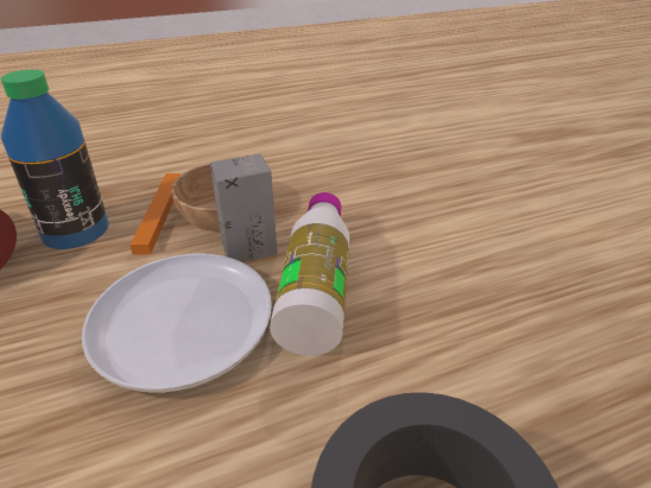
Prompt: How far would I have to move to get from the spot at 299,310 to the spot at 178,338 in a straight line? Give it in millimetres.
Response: around 99 mm

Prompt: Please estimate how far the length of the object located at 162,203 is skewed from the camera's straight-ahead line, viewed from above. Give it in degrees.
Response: around 0 deg

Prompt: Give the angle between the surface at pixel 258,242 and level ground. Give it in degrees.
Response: around 90 deg

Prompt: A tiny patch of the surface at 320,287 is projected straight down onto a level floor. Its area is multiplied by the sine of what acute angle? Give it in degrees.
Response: around 71 deg

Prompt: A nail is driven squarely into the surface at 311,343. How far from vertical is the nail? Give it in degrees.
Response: around 90 deg

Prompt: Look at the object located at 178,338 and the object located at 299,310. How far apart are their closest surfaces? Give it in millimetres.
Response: around 6 mm

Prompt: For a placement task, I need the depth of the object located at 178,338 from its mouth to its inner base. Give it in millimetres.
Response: around 12 mm

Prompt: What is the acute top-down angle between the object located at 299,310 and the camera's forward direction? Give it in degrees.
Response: around 5 deg

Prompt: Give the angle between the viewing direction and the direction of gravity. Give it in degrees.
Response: around 52 deg

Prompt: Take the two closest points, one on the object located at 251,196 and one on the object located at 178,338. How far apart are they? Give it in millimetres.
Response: around 4 mm

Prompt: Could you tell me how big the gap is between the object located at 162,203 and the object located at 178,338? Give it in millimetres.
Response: around 29 mm

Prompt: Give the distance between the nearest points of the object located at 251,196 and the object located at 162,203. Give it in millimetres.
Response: around 60 mm

